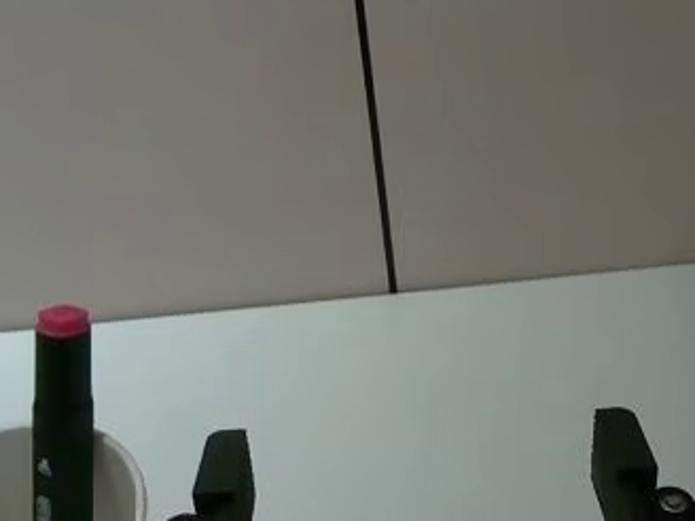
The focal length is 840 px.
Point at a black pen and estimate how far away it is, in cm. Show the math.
Position in the image: (60, 420)
Edge pixels: (34, 476), (91, 475)
Apparent span = √((91 − 34)² + (476 − 475)²) = 57 px
Physical span ≈ 1.6 cm
Depth = focal length × physical span ÷ apparent span = 840 × 1.6 ÷ 57 = 23.6 cm
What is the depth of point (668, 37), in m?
0.403
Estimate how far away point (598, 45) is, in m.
0.405
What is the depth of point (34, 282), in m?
0.464
